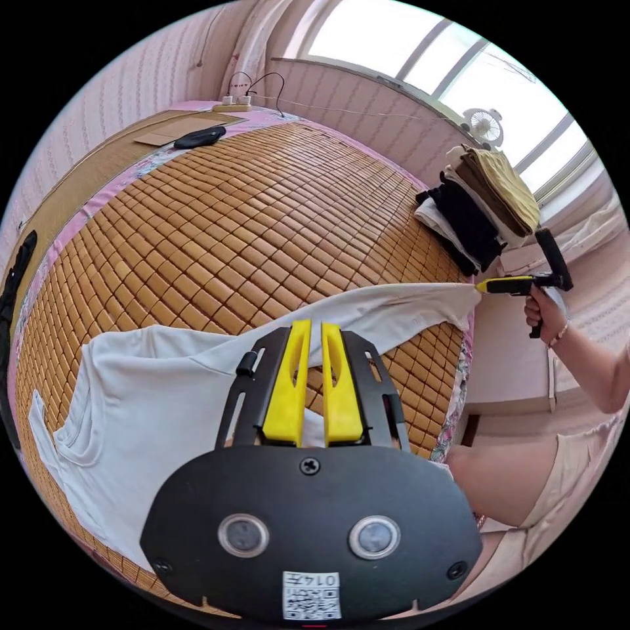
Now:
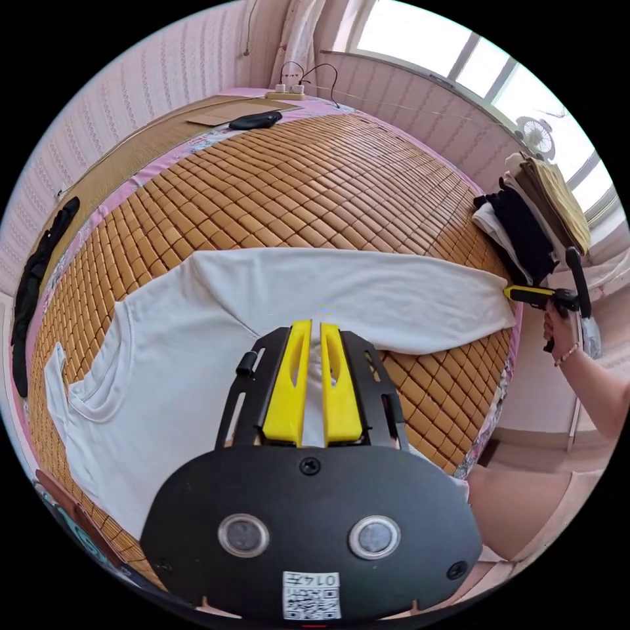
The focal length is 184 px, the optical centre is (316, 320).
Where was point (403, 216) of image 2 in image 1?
[343, 224]
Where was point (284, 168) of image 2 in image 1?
[225, 188]
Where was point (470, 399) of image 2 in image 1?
[429, 387]
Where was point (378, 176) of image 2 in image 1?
[317, 186]
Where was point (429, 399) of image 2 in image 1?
hidden
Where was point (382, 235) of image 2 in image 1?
[322, 246]
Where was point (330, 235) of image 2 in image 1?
[271, 253]
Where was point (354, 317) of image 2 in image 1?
hidden
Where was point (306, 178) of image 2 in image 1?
[246, 196]
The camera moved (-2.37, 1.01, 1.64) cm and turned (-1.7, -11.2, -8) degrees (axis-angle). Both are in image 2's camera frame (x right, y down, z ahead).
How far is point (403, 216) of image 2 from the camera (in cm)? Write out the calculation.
Same point in image 1: (343, 224)
Lens distortion: too large to triangulate
Depth ≈ 32.1 cm
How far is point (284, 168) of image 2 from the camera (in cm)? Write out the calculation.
Same point in image 1: (225, 188)
Lens distortion: too large to triangulate
Depth ≈ 31.1 cm
